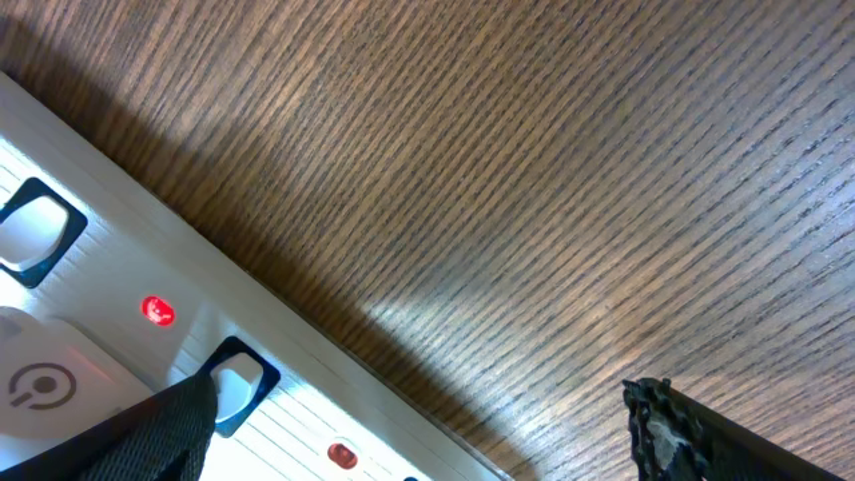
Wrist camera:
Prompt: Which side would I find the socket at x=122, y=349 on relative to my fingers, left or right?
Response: left

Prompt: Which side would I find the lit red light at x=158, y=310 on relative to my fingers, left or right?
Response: left

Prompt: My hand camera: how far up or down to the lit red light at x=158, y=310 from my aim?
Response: up: 1.6cm

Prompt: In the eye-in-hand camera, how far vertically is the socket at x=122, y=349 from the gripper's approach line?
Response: up: 0.8cm

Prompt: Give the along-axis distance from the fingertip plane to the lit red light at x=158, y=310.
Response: roughly 0.9cm

